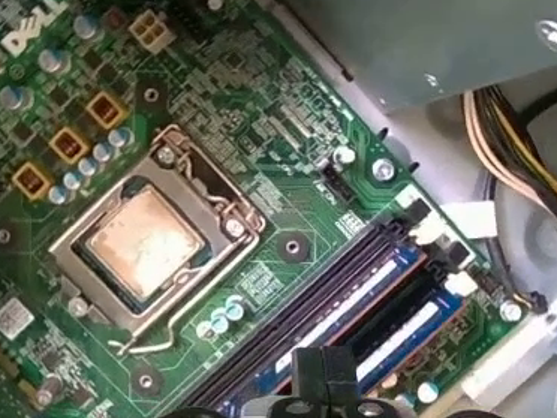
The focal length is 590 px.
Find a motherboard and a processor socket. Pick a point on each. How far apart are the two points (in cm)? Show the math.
Motherboard: pixel (105, 198), depth ≈ 21.2 cm
Processor socket: pixel (172, 228), depth ≈ 21.2 cm
Gap in the image plane ≈ 2.7 cm
Depth gap = 21.2 - 21.2 = 0.0 cm
Distance = sqrt(gap in the image plane^2 + depth gap^2) = sqrt(2.7^2 + 0.0^2) = 2.7 cm
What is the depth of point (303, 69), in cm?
21.3
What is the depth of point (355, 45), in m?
0.185
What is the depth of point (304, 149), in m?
0.216
